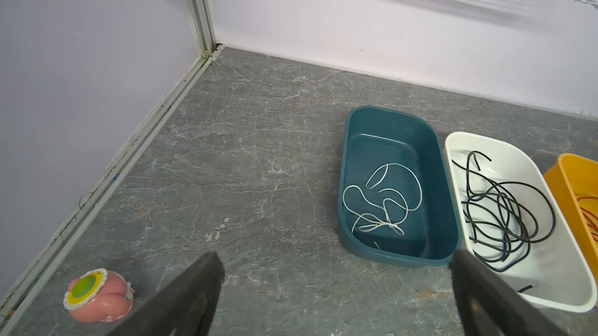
<question>Left/right offset of the teal tub at (390, 132) with respect to the end effector?</question>
<answer>right: 11.9 cm</answer>
<question>How much reach is still needed along the approach axis to get level with the teal tub at (390, 132)?</question>
<answer>roughly 34.3 cm</answer>
